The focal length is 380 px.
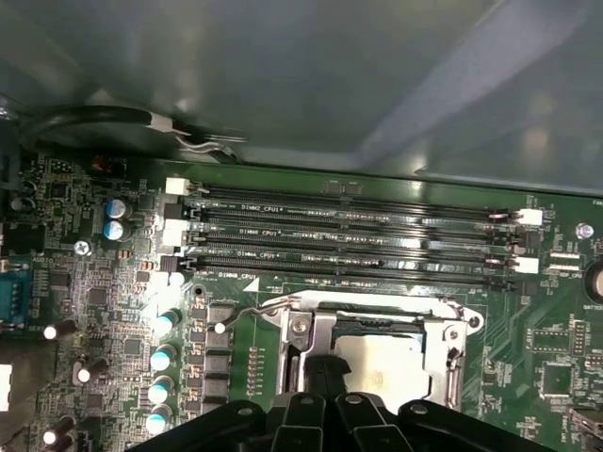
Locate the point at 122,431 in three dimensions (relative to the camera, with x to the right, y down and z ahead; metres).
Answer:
(-0.077, 0.088, 0.160)

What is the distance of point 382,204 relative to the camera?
0.168 metres

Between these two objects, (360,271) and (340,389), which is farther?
(360,271)

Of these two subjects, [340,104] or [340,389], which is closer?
[340,104]

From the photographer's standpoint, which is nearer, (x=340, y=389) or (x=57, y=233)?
(x=340, y=389)

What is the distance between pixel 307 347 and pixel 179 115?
0.350ft

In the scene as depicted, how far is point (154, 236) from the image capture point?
161mm

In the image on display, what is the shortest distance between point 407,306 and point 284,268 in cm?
5.8

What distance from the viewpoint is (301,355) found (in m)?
0.161

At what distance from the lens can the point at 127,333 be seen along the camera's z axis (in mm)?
160

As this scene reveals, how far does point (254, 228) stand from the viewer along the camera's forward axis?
0.535 feet

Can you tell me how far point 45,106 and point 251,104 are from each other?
5.9 centimetres

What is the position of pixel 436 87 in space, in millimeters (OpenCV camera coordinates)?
(30, -31, 80)

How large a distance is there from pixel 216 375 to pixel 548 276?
0.161 meters

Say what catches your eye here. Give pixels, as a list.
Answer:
- thin bent wire lever (248,310)

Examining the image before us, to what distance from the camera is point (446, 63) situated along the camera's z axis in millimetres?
71

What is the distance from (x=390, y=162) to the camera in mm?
146

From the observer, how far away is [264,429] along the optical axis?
0.104m
